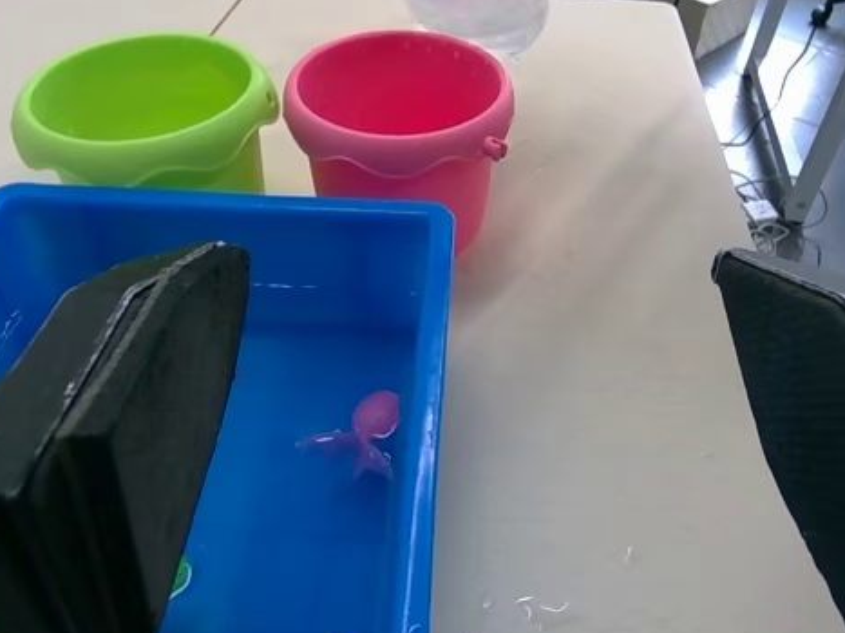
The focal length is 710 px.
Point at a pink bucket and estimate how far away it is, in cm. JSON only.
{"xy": [398, 113], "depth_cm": 39.7}
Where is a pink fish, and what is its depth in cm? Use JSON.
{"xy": [379, 415], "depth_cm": 28.5}
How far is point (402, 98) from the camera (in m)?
0.394
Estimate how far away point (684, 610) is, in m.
0.247
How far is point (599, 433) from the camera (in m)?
0.303
